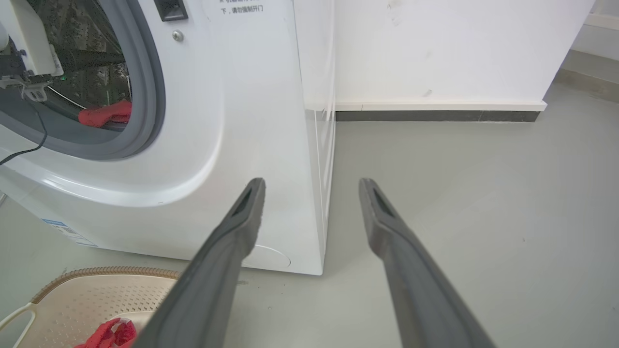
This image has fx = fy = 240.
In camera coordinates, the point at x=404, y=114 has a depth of 83.0 centimetres.
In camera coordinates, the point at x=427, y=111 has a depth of 80.6 centimetres.
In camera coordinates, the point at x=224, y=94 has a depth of 20.7 centimetres.
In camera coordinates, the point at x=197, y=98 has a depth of 23.5 centimetres.
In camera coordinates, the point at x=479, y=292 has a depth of 43.9 centimetres.
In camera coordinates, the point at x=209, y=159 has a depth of 27.9 centimetres.
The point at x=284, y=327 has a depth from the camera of 43.3 centimetres.
